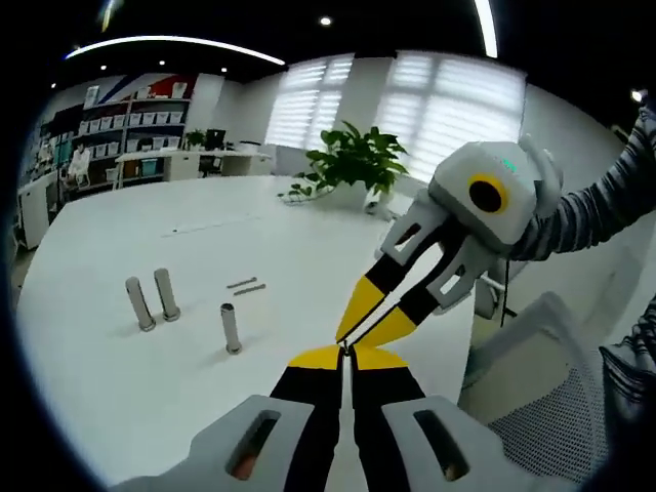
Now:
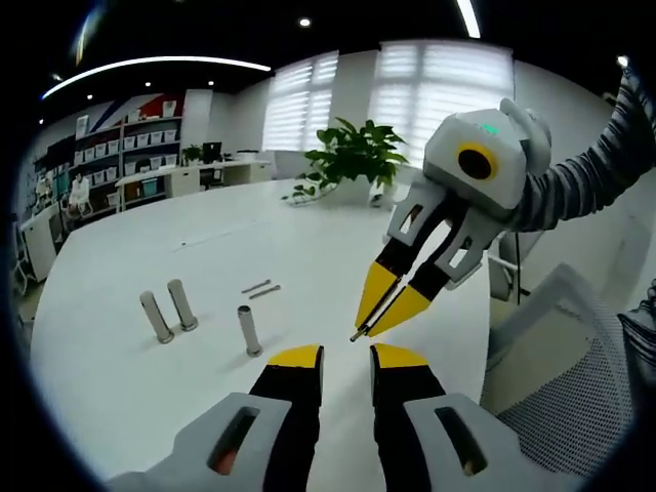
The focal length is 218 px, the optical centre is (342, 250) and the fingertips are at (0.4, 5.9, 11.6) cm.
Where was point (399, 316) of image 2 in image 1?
[383, 336]
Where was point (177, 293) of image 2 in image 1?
[163, 282]
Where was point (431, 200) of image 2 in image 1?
[430, 221]
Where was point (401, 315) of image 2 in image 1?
[385, 336]
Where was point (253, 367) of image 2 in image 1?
[234, 365]
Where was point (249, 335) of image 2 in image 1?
[230, 332]
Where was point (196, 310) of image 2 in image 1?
[179, 300]
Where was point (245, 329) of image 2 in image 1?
[226, 326]
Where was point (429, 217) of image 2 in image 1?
[426, 239]
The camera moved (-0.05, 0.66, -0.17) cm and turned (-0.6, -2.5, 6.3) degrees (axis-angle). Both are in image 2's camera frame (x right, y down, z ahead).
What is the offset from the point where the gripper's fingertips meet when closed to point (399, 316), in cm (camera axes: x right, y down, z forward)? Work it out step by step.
Same point in image 1: (383, 336)
Lens distortion: too large to triangulate
Depth ≈ 13.6 cm
Right of the camera ≈ 3.7 cm
Down from the camera ≈ 4.3 cm
Offset = (right, down, depth) − fingertips = (3.7, 4.3, 13.6) − (0.4, 5.9, 11.6) = (3.3, -1.6, 2.0) cm
Between the fingers? no
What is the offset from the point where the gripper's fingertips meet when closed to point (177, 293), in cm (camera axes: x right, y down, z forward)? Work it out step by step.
Same point in image 1: (163, 282)
Lens distortion: too large to triangulate
Depth ≈ 18.8 cm
Right of the camera ≈ -18.3 cm
Down from the camera ≈ 4.8 cm
Offset = (right, down, depth) − fingertips = (-18.3, 4.8, 18.8) − (0.4, 5.9, 11.6) = (-18.7, -1.1, 7.2) cm
Between the fingers? no
